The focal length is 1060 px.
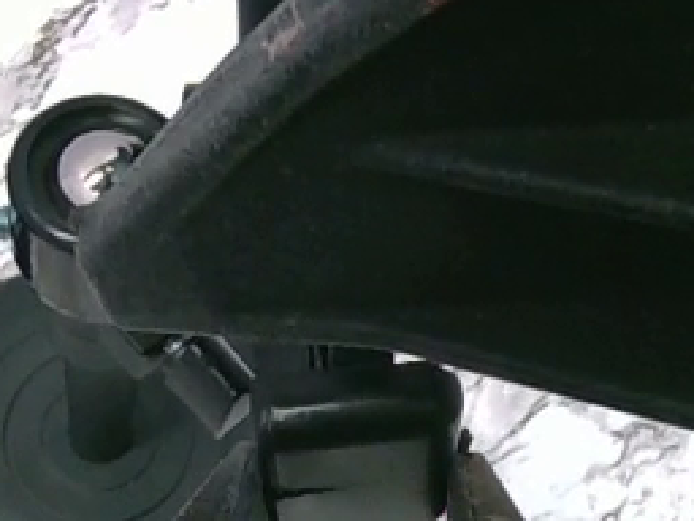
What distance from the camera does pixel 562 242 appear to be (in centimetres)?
8.9

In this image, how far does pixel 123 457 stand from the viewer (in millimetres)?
299

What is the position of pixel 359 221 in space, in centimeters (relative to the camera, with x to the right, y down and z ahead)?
(0.1, -0.3, 9.0)

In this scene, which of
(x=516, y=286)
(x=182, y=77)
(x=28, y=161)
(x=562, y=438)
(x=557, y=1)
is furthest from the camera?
(x=182, y=77)

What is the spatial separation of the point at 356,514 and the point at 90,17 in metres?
0.270

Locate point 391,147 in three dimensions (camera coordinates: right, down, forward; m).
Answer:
(0.003, -0.008, 0.081)

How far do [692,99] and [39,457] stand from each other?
0.258 meters

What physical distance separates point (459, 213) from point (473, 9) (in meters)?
0.020

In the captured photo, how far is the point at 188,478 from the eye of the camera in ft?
0.982

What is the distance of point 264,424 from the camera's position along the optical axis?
0.411 ft

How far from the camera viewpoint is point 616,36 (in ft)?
0.235

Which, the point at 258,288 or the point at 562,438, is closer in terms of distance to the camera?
the point at 258,288

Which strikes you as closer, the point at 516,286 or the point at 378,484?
the point at 516,286

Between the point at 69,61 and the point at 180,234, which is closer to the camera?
the point at 180,234

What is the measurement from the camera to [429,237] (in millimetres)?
90

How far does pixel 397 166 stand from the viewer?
0.270 ft

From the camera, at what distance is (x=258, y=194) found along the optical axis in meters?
0.089

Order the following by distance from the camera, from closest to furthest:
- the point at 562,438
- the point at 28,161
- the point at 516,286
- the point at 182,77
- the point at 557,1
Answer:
the point at 557,1, the point at 516,286, the point at 28,161, the point at 562,438, the point at 182,77

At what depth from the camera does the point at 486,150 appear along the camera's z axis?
0.079 m

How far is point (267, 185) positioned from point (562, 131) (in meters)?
0.024

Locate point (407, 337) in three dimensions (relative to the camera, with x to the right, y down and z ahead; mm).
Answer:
(6, 7, 98)

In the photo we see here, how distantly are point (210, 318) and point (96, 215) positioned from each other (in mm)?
14

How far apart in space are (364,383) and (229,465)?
0.022m
